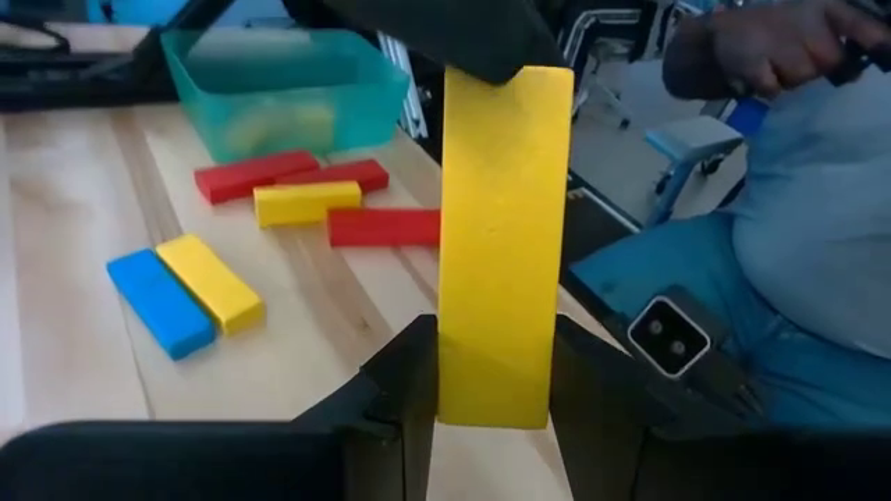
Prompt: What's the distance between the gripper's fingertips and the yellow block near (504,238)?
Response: 3.1 centimeters.

